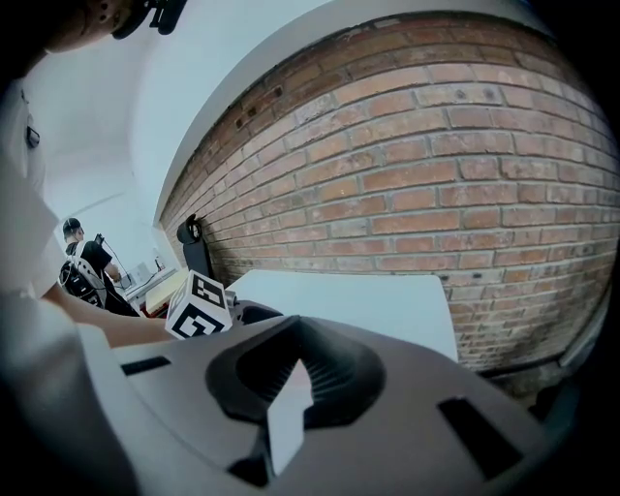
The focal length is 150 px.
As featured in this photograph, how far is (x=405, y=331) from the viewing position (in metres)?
0.24

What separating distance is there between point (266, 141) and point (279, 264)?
18.55 inches

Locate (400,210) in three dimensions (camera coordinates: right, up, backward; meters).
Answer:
(0.230, 0.090, -0.322)

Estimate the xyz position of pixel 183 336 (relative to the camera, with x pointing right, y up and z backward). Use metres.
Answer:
(-0.155, -0.113, -0.134)

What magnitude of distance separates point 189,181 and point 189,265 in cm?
58.9

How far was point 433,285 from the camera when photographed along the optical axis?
0.997 feet

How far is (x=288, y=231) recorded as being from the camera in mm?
520

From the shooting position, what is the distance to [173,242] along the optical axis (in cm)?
153.1

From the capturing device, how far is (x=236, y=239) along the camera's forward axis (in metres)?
0.71

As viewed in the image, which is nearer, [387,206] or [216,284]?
[216,284]

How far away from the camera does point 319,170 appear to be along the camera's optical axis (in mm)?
375

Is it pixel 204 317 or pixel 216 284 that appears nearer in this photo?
pixel 204 317

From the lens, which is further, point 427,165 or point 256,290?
point 256,290

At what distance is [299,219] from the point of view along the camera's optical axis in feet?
1.57

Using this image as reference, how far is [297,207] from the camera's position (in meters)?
0.46

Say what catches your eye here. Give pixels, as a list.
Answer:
- far-off person [83,254]

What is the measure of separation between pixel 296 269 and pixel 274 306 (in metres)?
0.18

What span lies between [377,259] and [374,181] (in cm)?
21.7
